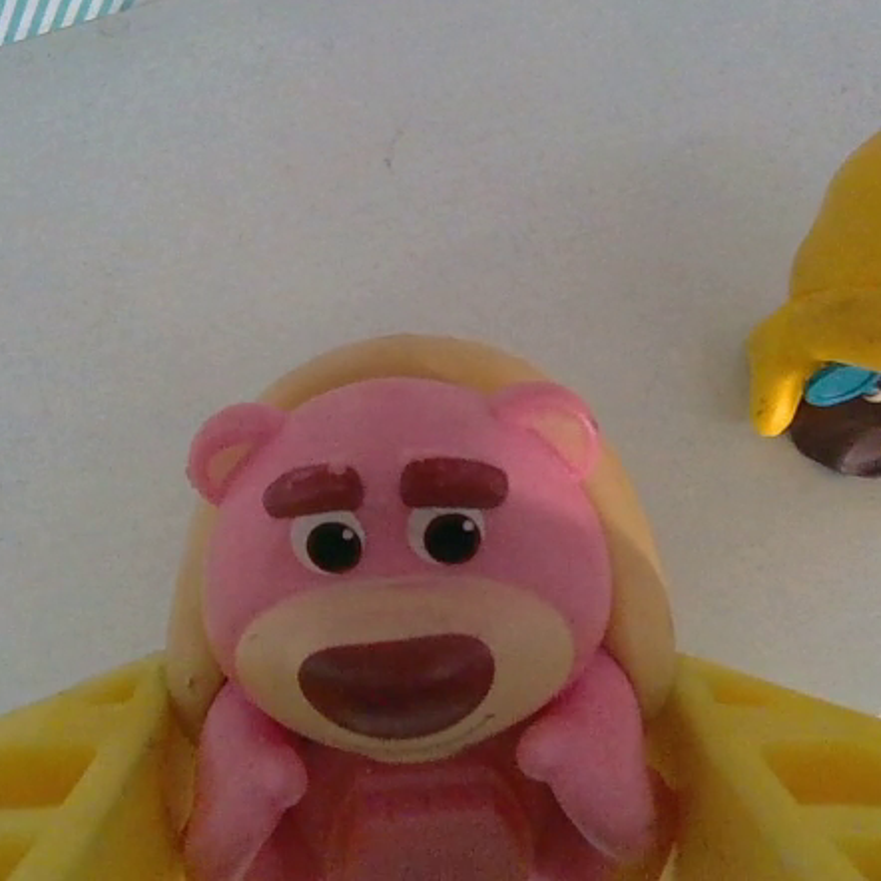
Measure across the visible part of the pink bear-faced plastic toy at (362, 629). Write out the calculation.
Real size ≈ 3.7 cm
Opposite edges: (206, 629), (604, 629)
Apparent size = 604 - 206 = 398 px
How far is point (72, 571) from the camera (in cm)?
12.4
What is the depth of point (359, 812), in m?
0.071
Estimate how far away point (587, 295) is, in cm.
13.7
